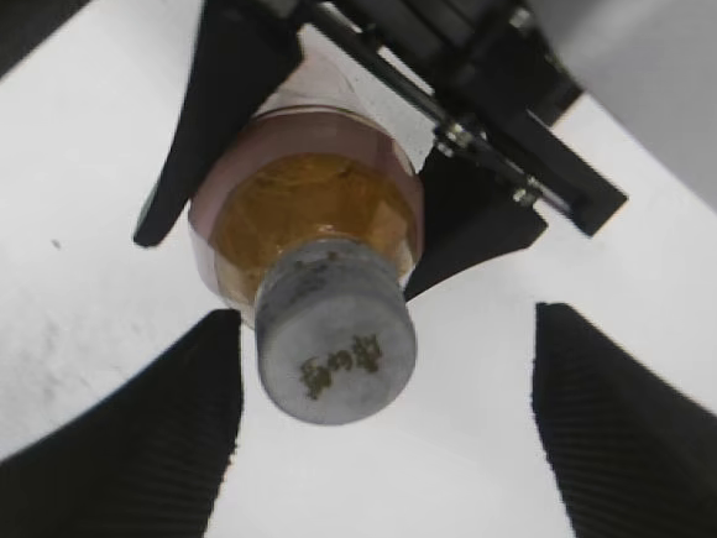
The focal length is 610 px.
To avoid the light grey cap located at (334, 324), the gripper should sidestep right.
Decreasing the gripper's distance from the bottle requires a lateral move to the left.
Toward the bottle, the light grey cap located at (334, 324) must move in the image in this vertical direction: up.
